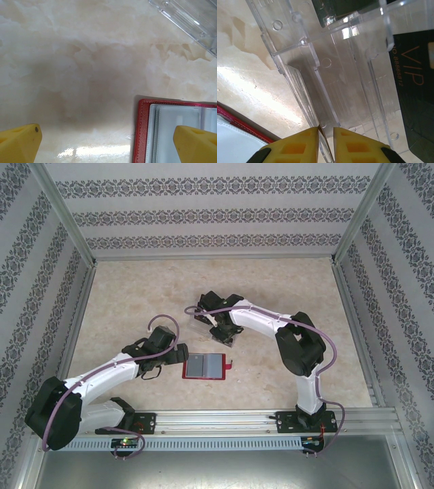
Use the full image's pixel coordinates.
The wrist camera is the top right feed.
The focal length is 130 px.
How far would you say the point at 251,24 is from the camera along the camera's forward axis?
10.1 cm

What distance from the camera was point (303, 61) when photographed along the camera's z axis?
0.369 feet

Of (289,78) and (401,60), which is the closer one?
(401,60)

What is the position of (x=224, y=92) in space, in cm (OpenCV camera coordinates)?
(-8.9, 0.8, 11.5)

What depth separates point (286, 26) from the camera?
0.340ft

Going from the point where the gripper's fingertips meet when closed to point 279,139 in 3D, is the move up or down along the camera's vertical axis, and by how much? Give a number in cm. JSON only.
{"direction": "down", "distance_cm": 2.2}

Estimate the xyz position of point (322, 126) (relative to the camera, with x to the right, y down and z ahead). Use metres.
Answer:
(-0.003, 0.044, 0.134)

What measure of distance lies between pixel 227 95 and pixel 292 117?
0.06 m

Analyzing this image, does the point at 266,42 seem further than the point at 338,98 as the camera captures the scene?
No

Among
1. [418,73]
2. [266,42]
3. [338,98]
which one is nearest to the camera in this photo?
[418,73]

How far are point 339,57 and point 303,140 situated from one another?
73mm

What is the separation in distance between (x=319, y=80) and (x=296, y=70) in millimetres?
22

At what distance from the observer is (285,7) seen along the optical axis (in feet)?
0.33

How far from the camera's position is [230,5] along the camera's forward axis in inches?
3.79

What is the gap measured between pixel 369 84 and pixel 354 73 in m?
0.02

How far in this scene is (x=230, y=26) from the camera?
100mm

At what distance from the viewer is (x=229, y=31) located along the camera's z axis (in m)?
0.10

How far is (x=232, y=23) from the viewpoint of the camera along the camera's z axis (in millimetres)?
100

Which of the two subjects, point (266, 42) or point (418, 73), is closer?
point (418, 73)

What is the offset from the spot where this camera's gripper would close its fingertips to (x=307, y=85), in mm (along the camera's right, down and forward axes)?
(-17, -33, 26)

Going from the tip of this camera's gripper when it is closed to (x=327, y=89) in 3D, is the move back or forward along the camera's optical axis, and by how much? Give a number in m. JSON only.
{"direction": "forward", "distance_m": 0.029}

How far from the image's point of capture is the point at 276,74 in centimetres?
11.5

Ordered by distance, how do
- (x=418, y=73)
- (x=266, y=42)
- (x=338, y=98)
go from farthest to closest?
(x=338, y=98), (x=266, y=42), (x=418, y=73)

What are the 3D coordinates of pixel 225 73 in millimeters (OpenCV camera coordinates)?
(-83, -8, 110)

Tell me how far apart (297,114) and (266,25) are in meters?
0.08

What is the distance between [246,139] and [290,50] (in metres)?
0.10

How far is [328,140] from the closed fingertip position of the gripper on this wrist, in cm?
5.6
